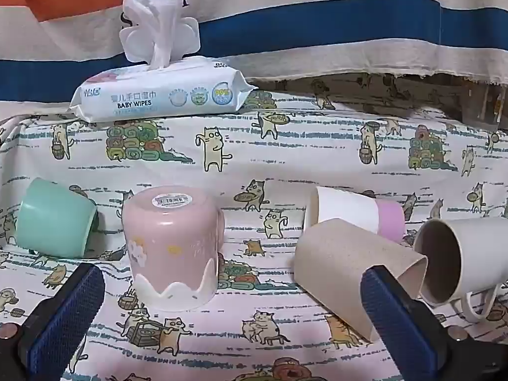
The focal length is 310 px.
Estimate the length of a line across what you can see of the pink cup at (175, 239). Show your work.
Physical span ≈ 11.2 cm
Edges: (169, 186), (184, 310)
Span in the image = √((184 - 169)² + (310 - 186)²) = 125 px
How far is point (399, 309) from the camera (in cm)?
7.4
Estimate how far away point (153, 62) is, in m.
0.35
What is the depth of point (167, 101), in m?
0.33
